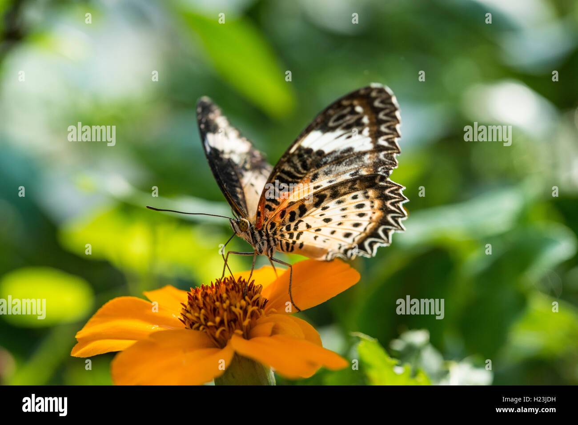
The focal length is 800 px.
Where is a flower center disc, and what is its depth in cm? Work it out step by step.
Pixel: (223, 309)
Edges: (179, 317), (266, 300)
Size in pixels = sqrt((266 - 179)^2 + (317 - 300)^2) = 89 px
Real size: about 2.0 cm
Distance = focal length * real size / size in pixels = 800 * 2.0 / 89 = 18.0 cm
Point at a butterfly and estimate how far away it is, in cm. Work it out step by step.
Pixel: (312, 180)
Edges: (222, 192), (396, 166)
Size in pixels = sqrt((396 - 222)^2 + (192 - 166)^2) = 176 px
Real size: about 4.6 cm
Distance = focal length * real size / size in pixels = 800 * 4.6 / 176 = 20.9 cm
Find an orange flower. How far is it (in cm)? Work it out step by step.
Pixel: (218, 327)
Edges: (73, 350), (357, 280)
Size in pixels = sqrt((357 - 73)^2 + (350 - 280)^2) = 292 px
Real size: about 6.5 cm
Distance = focal length * real size / size in pixels = 800 * 6.5 / 292 = 17.8 cm
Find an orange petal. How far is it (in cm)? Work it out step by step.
Pixel: (171, 360)
Edges: (111, 367), (233, 353)
Size in pixels = sqrt((233 - 111)^2 + (367 - 353)^2) = 123 px
Real size: about 2.5 cm
Distance = focal length * real size / size in pixels = 800 * 2.5 / 123 = 16.3 cm
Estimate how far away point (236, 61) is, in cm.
25.6
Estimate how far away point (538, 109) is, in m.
0.310
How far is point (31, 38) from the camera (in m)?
0.232
